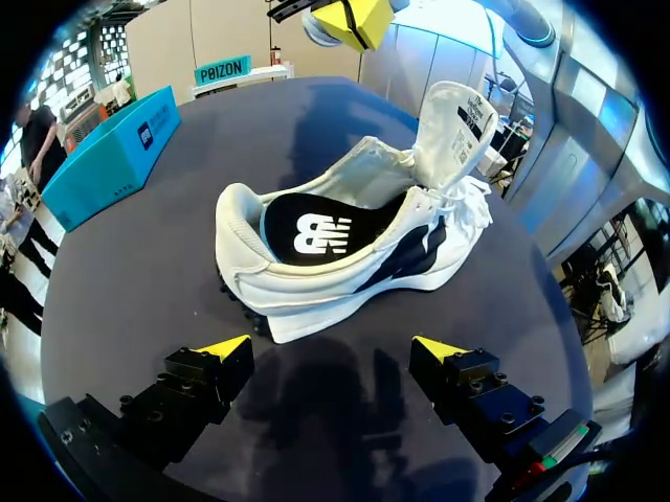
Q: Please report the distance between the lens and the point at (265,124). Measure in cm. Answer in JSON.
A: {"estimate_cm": 40.4}
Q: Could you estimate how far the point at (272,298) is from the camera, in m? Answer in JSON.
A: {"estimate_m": 0.127}
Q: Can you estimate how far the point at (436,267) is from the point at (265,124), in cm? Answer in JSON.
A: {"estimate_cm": 44.0}
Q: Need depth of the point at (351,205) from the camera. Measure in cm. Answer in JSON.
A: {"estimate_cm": 17.0}
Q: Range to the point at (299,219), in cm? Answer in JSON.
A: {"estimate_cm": 14.2}
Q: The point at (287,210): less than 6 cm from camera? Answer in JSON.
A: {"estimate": false}
